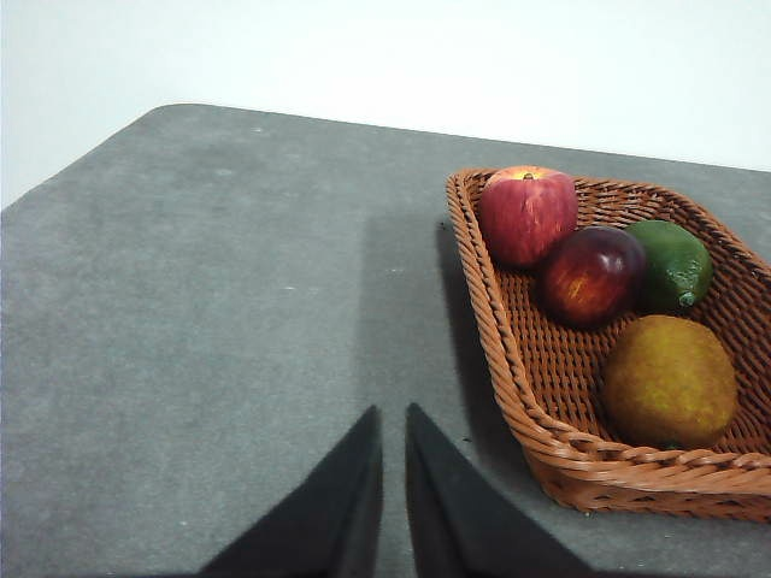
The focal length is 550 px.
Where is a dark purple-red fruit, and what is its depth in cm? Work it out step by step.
Pixel: (589, 275)
Edge pixels: (591, 226), (591, 328)
Span in pixels = 328 - 226 = 102 px
Real span ≈ 6.2 cm
Depth = focal length * real span / span in pixels = 550 * 6.2 / 102 = 33.4 cm
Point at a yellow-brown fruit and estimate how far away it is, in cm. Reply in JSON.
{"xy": [670, 381], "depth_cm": 24.9}
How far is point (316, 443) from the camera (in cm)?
25.8
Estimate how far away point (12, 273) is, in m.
0.341
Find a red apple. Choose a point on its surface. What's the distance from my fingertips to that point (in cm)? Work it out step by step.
Where the fingertips would meet: at (399, 421), depth ≈ 12.3 cm
Red apple: at (528, 211), depth ≈ 36.2 cm
Ahead = object depth - fingertip depth = 36.2 - 12.3 = 23.9 cm
Right of the fingertips ≈ 8.7 cm
Down from the fingertips ≈ -8.2 cm
Total distance = sqrt(ahead^2 + right^2 + down^2) = sqrt(23.9^2 + 8.7^2 + (-8.2)^2) = 26.7 cm
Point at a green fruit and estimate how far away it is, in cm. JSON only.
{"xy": [670, 261], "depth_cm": 34.3}
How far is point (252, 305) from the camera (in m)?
0.344
